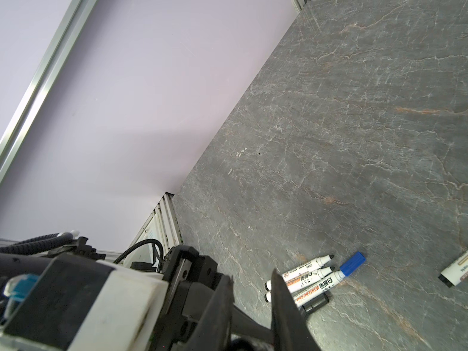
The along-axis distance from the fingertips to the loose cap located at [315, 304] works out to 0.110 m.
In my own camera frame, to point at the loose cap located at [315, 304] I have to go down.
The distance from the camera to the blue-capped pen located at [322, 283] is 0.282 m.
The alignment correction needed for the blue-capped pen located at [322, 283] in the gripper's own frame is 0.103 m right and 0.171 m down.
